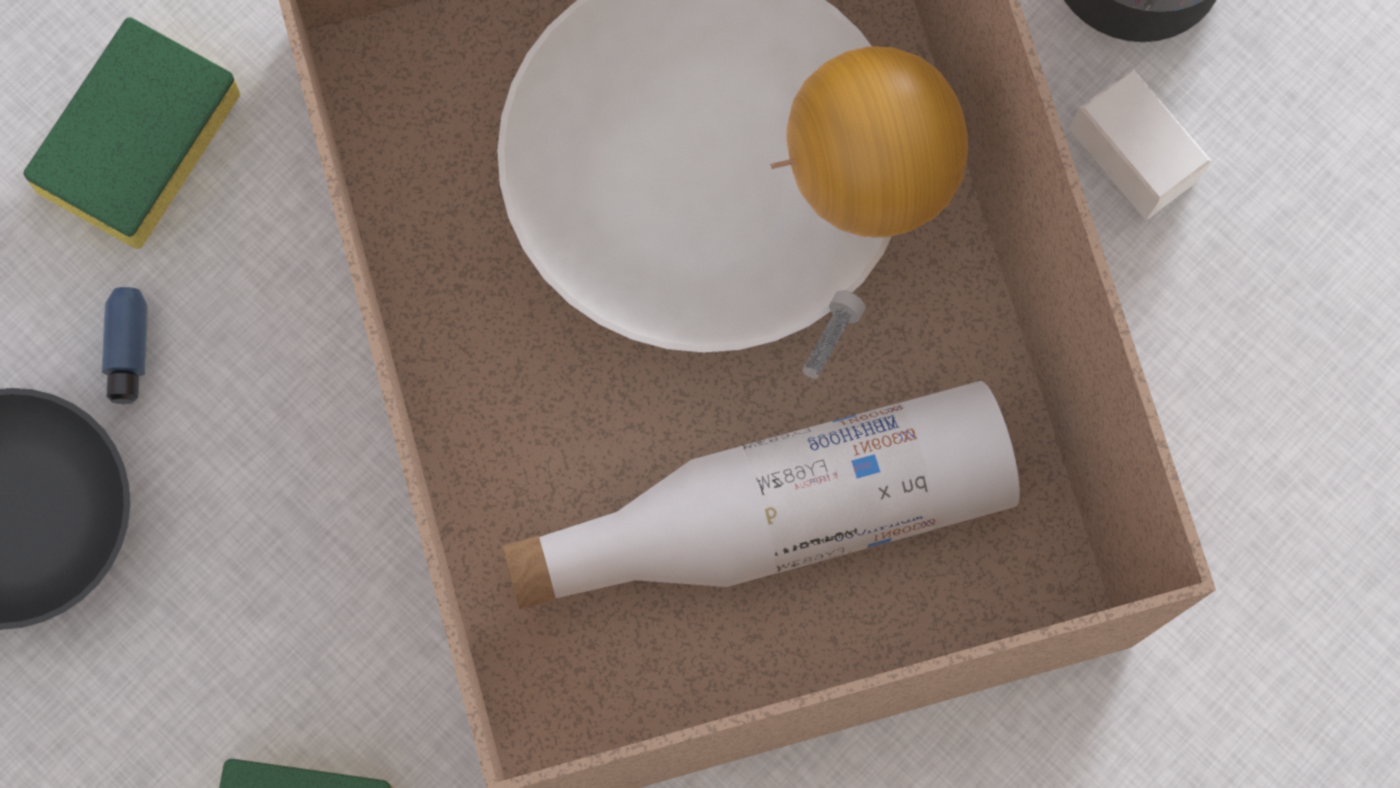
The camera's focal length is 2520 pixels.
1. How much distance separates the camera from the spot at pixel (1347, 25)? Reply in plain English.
Measured from the camera, the spot at pixel (1347, 25) is 1.25 m away.
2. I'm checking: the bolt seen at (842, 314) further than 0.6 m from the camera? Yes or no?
Yes
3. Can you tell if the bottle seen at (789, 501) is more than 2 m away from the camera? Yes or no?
No
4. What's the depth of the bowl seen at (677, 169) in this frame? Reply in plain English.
Along the camera's viewing axis, the bowl seen at (677, 169) is 1.21 m out.
